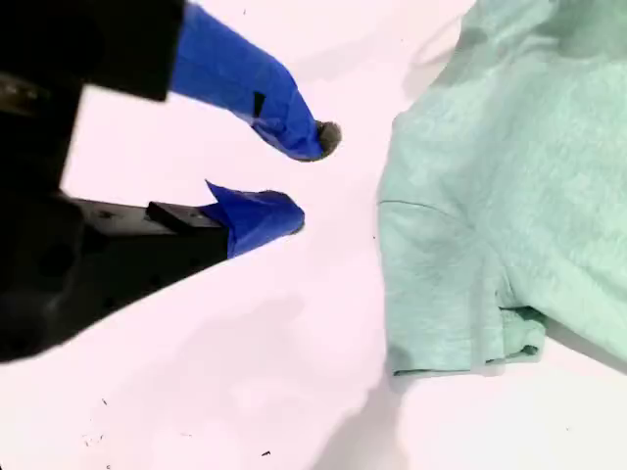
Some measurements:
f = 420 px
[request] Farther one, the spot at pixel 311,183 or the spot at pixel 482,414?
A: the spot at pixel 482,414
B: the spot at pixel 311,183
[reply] B
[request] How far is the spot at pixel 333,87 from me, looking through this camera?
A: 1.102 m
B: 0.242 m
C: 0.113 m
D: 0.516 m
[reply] B
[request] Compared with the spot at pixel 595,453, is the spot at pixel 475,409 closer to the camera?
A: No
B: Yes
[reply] A
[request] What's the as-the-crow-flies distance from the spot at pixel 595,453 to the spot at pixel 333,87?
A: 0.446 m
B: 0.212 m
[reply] B
